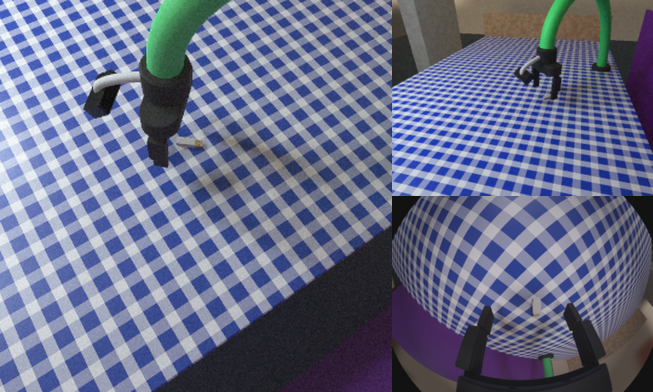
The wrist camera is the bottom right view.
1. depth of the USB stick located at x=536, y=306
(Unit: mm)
Roughly 149 millimetres
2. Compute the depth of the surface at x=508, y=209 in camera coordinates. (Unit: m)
Roughly 0.071 metres
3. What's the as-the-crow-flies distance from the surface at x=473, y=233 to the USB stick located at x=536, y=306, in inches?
Roughly 6.0 inches
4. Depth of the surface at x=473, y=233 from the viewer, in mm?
Roughly 85 millimetres
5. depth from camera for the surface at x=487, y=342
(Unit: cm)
Roughly 26.3 centimetres
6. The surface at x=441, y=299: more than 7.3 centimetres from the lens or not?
Yes
